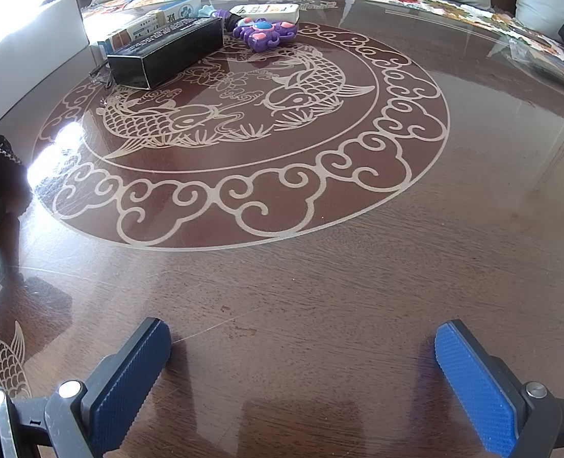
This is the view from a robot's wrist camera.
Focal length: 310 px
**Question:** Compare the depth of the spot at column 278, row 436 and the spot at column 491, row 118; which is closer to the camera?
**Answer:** The spot at column 278, row 436

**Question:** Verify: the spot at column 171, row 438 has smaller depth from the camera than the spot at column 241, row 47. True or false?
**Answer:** True

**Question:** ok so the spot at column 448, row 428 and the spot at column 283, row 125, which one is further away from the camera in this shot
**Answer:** The spot at column 283, row 125

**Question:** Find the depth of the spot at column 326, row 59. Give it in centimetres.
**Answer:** About 25.0 cm

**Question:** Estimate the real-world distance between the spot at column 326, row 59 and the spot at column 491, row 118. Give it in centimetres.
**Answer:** About 15.2 cm

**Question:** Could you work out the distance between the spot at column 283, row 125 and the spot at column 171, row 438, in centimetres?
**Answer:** About 17.8 cm

